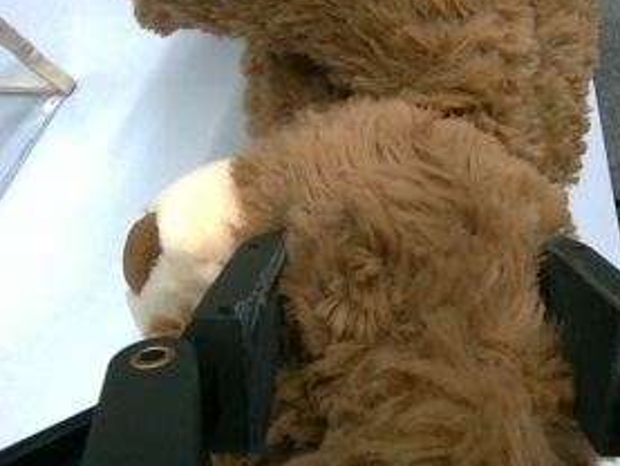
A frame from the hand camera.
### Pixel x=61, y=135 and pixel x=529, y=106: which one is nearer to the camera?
Closer: pixel x=529, y=106

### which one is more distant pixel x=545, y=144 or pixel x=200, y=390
Pixel x=545, y=144 is further.

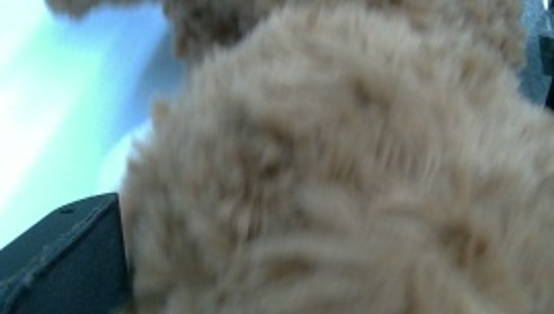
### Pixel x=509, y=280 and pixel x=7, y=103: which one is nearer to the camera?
Closer: pixel x=509, y=280

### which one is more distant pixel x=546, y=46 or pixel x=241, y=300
Pixel x=546, y=46 is further.

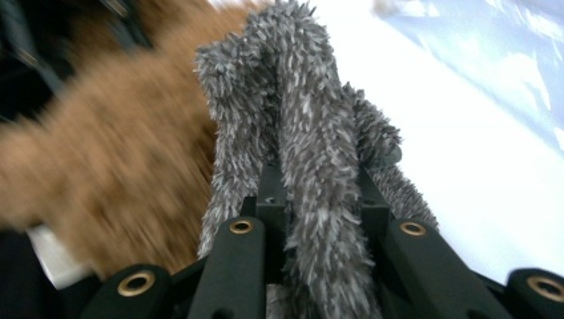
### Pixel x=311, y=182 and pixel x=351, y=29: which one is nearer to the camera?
Closer: pixel x=311, y=182

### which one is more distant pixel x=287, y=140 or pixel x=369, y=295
Pixel x=287, y=140 is further.

